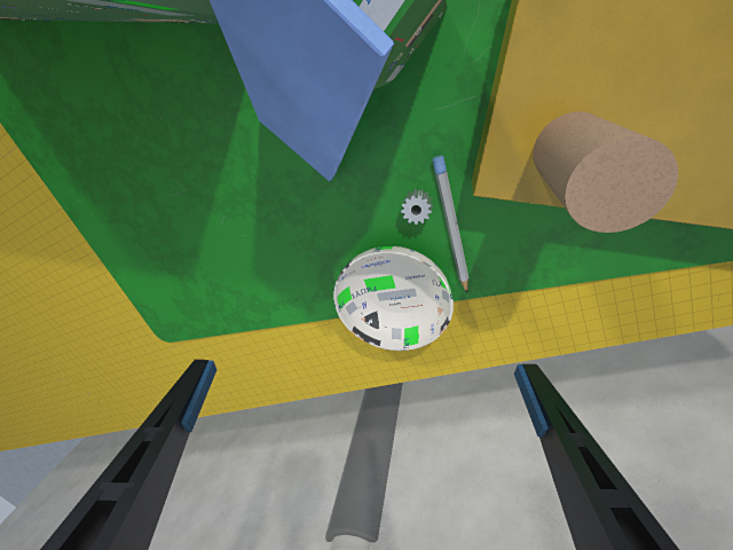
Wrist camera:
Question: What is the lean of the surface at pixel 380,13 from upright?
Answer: 90°

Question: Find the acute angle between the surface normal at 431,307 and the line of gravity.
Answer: 36°

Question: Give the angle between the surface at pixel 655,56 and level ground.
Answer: 0°

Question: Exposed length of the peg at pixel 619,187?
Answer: 3 in

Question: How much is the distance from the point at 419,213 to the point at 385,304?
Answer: 4 in

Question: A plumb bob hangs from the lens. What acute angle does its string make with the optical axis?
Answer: 33°

